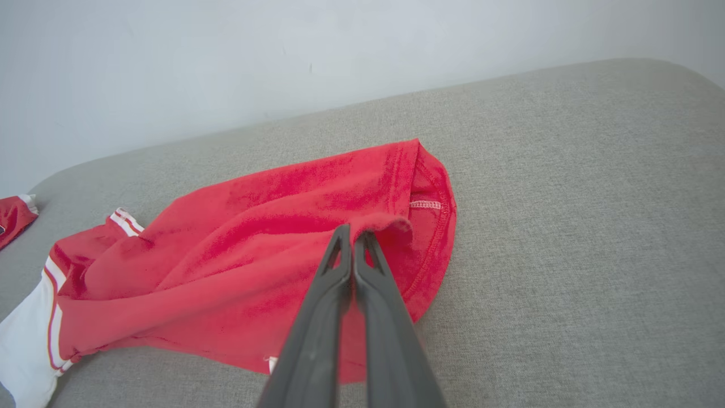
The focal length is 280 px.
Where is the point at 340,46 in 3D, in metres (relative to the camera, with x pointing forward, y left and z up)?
(0.445, 0.038, 0.291)

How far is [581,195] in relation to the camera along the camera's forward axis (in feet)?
0.68

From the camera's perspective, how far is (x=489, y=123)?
276mm

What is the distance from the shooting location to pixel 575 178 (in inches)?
8.50

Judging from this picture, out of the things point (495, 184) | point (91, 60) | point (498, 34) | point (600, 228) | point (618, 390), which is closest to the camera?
point (618, 390)

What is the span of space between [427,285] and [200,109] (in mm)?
575

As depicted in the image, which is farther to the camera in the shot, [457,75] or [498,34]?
[457,75]

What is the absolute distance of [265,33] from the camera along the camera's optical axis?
1.421 feet

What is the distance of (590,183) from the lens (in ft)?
0.69

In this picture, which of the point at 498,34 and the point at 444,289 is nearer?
the point at 444,289

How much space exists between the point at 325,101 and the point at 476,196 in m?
0.40

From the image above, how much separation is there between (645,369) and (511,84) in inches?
11.90

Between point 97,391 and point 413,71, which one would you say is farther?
point 413,71

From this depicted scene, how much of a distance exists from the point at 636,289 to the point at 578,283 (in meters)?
0.03

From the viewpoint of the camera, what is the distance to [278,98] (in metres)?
0.52

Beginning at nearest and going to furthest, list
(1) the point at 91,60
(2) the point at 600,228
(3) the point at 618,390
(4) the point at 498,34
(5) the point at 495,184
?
1. (3) the point at 618,390
2. (2) the point at 600,228
3. (5) the point at 495,184
4. (4) the point at 498,34
5. (1) the point at 91,60

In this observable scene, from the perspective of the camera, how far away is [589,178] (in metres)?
0.21

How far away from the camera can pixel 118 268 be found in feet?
0.68

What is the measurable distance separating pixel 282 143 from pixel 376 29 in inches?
9.96

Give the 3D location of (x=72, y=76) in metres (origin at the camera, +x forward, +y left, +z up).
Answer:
(0.485, 0.549, 0.279)

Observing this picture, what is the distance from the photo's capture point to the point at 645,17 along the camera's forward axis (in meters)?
0.39

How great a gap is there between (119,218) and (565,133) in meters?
0.44

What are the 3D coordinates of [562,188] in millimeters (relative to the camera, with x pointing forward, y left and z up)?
(213, -156, 28)
